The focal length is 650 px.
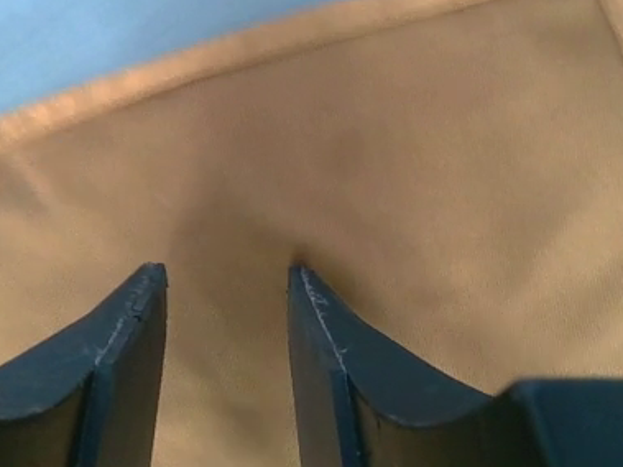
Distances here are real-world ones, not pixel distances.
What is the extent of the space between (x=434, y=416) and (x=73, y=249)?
0.391 ft

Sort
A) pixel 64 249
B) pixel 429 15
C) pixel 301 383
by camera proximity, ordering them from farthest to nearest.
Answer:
1. pixel 64 249
2. pixel 429 15
3. pixel 301 383

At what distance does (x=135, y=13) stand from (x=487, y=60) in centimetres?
8.3

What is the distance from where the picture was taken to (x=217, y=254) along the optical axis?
156 millimetres

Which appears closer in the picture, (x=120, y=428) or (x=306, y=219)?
(x=120, y=428)

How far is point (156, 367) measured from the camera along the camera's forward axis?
0.430 feet

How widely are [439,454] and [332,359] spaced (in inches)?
1.70

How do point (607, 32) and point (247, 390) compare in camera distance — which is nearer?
point (607, 32)

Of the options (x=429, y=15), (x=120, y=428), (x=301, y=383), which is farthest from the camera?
(x=429, y=15)

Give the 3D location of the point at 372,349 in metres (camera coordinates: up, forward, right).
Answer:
(-0.017, 0.098, 0.009)

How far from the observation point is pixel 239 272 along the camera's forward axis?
6.15 inches

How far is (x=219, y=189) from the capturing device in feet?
0.51

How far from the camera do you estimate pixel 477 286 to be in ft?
0.49

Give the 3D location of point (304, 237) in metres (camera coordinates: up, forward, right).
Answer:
(-0.001, 0.152, -0.002)

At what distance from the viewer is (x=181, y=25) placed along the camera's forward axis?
0.15 metres

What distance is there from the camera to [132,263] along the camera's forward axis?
161 millimetres

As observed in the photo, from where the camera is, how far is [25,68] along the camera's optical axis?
0.16 metres

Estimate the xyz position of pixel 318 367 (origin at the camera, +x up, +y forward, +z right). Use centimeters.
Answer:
(-2.0, 9.7, 0.1)

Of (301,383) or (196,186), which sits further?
(196,186)

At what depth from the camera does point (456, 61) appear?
0.14m

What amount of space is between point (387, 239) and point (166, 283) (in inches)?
2.09

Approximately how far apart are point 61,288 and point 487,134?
11.2cm

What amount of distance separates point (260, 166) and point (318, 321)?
0.05m
